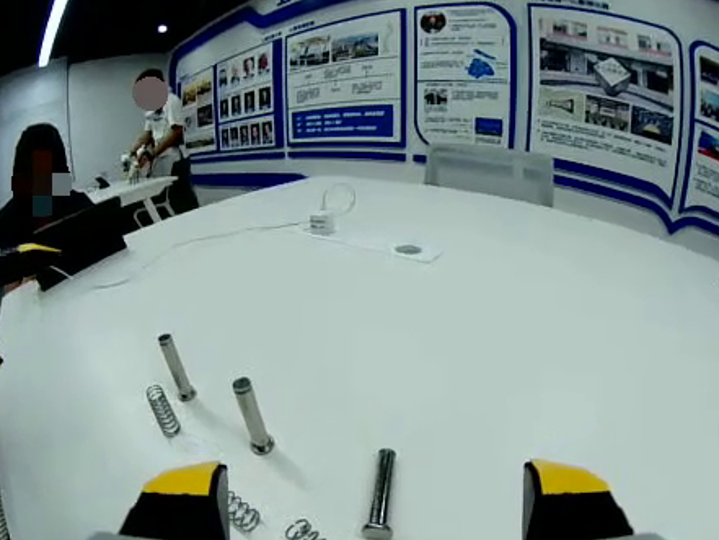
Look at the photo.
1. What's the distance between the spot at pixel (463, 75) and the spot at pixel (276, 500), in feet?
I get 7.6 feet.
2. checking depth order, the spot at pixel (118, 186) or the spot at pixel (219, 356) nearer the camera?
The spot at pixel (219, 356).
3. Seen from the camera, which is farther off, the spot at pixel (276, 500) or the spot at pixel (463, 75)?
The spot at pixel (463, 75), it's more distant.
